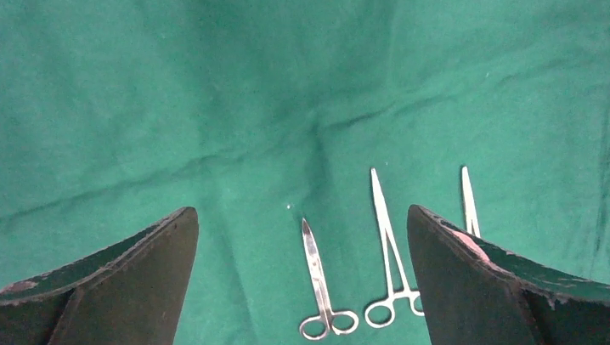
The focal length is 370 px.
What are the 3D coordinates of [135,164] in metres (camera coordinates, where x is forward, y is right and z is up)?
(0.253, -0.117, 0.006)

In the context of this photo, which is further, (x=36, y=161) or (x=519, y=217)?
(x=519, y=217)

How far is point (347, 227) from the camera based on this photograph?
29.2cm

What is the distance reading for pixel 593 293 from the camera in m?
0.064

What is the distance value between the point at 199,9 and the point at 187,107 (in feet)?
0.200

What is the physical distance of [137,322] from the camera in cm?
9.5

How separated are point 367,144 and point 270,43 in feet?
0.317

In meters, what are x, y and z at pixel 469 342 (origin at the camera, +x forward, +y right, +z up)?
(0.093, 0.042, -0.043)

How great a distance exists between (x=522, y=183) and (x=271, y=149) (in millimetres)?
201

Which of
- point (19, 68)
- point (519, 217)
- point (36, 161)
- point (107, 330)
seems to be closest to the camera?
point (107, 330)

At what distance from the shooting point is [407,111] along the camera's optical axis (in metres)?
0.257

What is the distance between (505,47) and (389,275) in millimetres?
197

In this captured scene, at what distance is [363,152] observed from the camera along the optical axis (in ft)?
0.874

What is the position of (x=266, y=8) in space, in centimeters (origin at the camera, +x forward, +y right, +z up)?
(22.1, -2.3, 9.9)

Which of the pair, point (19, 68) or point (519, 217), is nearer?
point (19, 68)

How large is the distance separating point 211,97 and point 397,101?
126 millimetres

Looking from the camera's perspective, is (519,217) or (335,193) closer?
(335,193)

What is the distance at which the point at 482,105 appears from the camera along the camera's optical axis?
26.0 cm

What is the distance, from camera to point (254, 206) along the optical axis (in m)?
0.276

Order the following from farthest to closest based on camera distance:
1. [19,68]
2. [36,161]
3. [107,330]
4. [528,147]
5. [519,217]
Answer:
1. [519,217]
2. [528,147]
3. [36,161]
4. [19,68]
5. [107,330]

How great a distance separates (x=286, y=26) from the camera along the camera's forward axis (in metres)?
0.226

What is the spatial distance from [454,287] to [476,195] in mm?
213

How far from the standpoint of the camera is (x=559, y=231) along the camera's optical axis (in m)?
0.315
